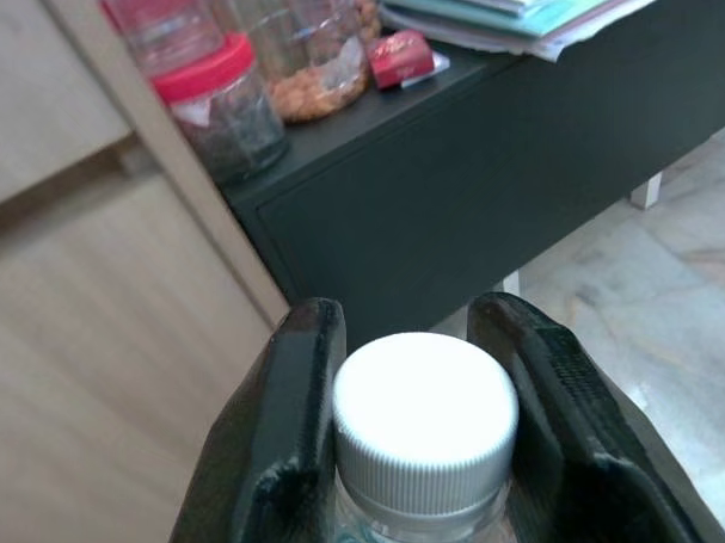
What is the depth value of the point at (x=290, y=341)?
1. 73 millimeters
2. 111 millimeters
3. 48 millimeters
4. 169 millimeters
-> 1.
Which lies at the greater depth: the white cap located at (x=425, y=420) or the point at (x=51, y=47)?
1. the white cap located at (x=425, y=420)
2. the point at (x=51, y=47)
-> 2.
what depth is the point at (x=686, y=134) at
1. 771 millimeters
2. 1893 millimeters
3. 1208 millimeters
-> 1.
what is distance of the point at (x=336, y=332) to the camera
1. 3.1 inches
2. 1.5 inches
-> 1.
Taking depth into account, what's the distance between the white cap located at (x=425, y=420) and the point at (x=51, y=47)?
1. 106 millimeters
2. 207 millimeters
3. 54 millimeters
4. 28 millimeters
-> 2.
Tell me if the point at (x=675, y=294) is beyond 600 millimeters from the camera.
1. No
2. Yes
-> 2.
